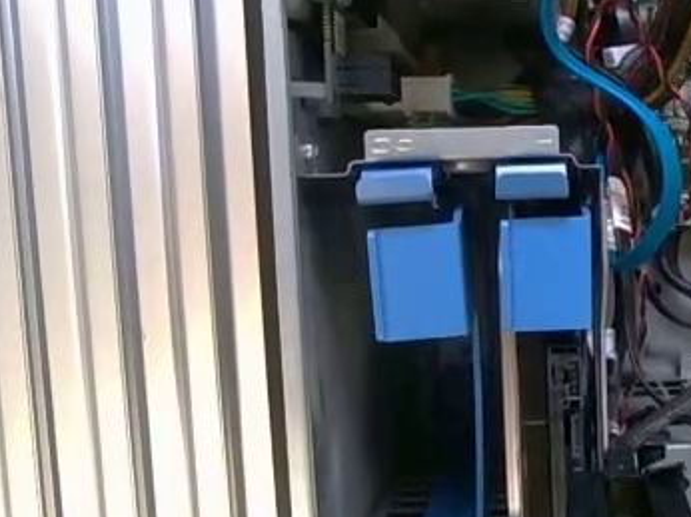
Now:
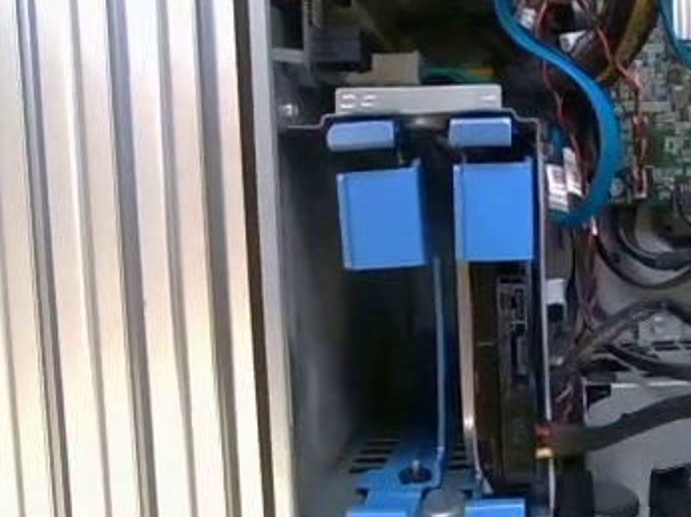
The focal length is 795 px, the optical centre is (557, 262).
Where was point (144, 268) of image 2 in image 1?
[142, 301]
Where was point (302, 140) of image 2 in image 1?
[324, 184]
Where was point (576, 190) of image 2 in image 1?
[623, 225]
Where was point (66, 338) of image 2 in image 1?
[58, 377]
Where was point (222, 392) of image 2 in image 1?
[229, 435]
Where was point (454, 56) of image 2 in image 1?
[485, 72]
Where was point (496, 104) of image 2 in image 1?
[552, 149]
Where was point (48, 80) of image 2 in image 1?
[34, 95]
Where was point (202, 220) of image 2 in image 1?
[205, 248]
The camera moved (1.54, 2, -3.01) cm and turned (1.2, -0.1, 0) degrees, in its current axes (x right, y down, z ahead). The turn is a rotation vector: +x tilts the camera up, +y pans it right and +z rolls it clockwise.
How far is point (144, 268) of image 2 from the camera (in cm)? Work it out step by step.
Match in image 1: (142, 301)
Lens distortion: small
Corrected for the turn = (142, 301) rotated by (-1.2, 0.1, 0) degrees = (143, 318)
Shift in y = 318 - 268 = 50 px
Pixels from centre = 318 - 262 = 56 px
Depth = (focal length × move down - pixels from centre × move ahead) / shift = (795 × 2 - 56 × (-3.01)) / 50 = (1590 - (-168.56)) / 50 = 1758.56 / 50 = 35.2 cm
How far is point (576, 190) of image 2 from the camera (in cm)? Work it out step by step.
Match in image 1: (623, 225)
Lens distortion: small
Corrected for the turn = (623, 225) rotated by (-1.2, 0.1, 0) degrees = (624, 242)
Shift in y = 242 - 190 = 52 px
Pixels from centre = 242 - 262 = -20 px
Depth = (focal length × move down - pixels from centre × move ahead) / shift = (795 × 2 - (-20) × (-3.01)) / 52 = (1590 - 60.2) / 52 = 1529.8 / 52 = 29.4 cm
